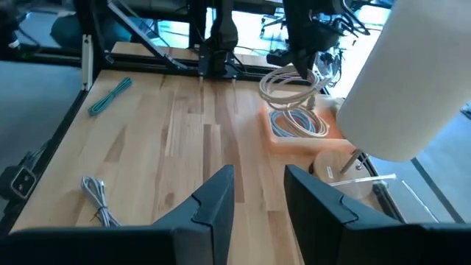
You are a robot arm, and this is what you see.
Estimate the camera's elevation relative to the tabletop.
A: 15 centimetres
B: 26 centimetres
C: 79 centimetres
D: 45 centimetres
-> D
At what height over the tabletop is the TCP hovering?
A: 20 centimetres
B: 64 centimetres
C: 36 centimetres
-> C
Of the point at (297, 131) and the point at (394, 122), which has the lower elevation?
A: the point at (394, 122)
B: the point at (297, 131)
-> B
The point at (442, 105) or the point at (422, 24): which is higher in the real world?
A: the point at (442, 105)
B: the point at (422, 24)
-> B
